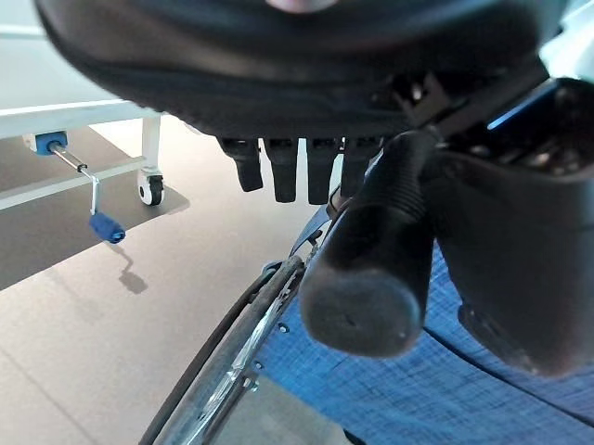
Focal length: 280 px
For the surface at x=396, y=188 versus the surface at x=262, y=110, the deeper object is the surface at x=396, y=188.
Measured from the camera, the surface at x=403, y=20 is 4.6 cm away.
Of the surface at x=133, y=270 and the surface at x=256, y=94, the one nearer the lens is the surface at x=256, y=94.
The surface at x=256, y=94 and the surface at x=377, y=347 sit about 7.7 cm from each other.
